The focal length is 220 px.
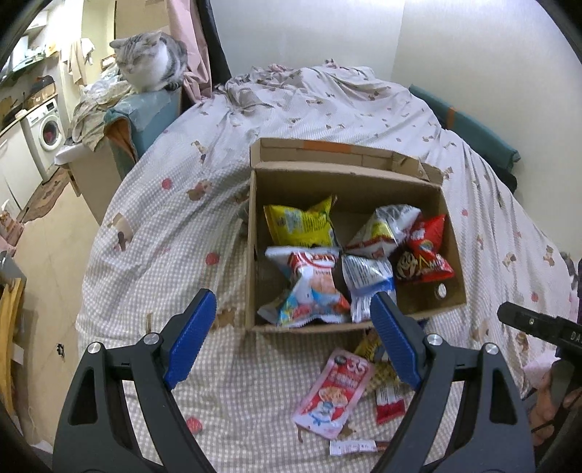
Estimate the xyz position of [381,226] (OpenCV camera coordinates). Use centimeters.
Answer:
(11.8, -1.0, 28.1)

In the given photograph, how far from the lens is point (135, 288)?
271 millimetres

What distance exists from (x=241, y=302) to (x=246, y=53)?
1486mm

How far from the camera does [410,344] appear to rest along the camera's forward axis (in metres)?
0.067

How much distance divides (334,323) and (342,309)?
0.021 m

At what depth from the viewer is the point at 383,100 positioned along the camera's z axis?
0.984m

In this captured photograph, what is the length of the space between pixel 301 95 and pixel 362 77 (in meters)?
0.522

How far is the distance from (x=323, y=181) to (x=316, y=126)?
517mm

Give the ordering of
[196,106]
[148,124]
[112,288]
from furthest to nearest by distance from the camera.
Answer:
[196,106], [148,124], [112,288]

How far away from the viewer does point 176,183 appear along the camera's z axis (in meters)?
0.394

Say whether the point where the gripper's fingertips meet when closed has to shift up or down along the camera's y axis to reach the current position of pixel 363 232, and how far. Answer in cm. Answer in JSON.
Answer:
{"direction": "up", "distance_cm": 3.7}

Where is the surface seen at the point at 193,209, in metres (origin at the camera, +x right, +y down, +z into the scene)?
(-0.175, -0.043, 0.369)

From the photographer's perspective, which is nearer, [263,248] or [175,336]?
[175,336]

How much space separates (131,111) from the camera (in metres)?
0.295

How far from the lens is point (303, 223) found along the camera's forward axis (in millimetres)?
277

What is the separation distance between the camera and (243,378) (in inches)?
8.47

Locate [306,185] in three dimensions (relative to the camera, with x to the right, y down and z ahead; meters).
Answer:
(0.019, -0.062, 0.287)

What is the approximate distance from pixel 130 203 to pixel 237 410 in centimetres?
35.9

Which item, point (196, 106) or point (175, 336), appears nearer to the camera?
point (175, 336)

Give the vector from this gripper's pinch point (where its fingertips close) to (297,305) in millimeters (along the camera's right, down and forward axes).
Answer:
(6, 38, 89)

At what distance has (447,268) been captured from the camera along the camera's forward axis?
0.804ft

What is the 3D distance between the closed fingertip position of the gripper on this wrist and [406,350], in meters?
0.077

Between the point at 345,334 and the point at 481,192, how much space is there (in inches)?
23.51

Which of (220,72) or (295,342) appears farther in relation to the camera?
(220,72)

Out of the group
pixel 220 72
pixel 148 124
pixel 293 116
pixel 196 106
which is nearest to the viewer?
pixel 148 124

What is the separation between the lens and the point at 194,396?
0.629ft

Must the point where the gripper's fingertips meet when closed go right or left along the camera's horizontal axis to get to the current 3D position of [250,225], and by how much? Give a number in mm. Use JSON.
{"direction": "left", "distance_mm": 43}
